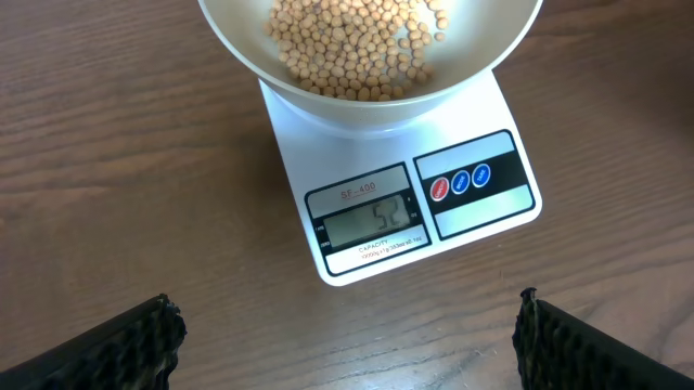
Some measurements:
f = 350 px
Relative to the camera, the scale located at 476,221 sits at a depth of 8.8 inches.
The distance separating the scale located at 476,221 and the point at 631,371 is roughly 6.6 inches.
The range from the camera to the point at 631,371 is 2.4 inches.
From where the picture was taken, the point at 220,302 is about 9.0 inches away.
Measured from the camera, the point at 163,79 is 10.1 inches away.
